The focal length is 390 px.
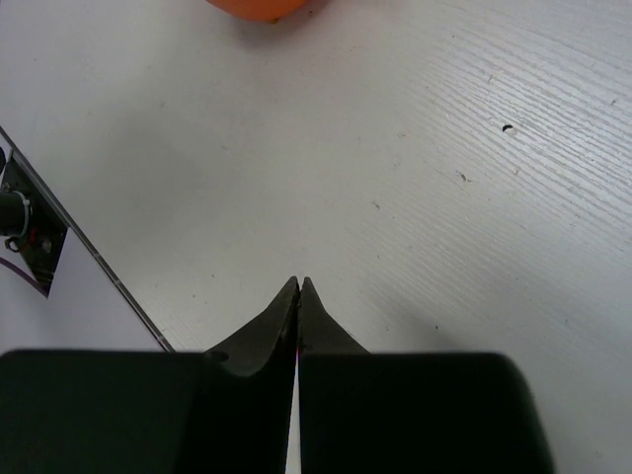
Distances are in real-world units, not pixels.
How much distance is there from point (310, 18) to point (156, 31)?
198 millimetres

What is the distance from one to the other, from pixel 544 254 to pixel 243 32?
0.300 meters

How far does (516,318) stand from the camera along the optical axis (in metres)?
0.233

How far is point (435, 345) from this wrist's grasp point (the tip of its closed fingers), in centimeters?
14.9

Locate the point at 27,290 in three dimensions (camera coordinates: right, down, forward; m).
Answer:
(-0.440, 0.073, 0.581)

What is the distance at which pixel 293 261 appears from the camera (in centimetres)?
31.9

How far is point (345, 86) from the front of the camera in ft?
0.948

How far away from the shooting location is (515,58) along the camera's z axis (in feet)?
0.750

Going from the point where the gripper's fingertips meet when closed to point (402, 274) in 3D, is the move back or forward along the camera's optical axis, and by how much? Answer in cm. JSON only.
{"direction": "forward", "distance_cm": 12.1}

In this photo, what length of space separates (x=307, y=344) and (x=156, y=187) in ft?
1.233

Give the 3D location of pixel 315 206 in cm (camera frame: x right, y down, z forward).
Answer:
(-0.1, -2.8, 30.6)

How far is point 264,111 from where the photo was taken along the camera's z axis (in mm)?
330

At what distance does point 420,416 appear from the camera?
0.030 metres

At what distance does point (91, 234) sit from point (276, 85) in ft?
1.055

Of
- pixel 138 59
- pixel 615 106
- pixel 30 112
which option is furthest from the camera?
pixel 30 112

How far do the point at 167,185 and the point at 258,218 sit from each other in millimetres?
128

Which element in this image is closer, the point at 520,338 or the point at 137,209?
the point at 520,338

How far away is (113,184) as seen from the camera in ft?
1.491

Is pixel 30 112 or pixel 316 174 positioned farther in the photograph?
pixel 30 112

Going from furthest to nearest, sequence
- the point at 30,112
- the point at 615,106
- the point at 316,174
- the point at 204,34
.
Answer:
the point at 30,112 > the point at 204,34 > the point at 316,174 > the point at 615,106

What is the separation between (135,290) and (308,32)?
1.067 ft

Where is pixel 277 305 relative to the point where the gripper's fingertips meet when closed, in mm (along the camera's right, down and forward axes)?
(-5, 2, -35)

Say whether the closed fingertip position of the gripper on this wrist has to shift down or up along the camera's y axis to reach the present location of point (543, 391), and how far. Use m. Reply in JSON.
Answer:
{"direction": "down", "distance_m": 0.071}

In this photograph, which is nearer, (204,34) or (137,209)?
(204,34)

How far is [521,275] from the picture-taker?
231 millimetres

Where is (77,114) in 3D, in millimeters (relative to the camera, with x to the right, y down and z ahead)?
(-308, -166, 493)

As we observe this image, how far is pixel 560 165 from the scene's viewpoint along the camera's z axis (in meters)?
0.219
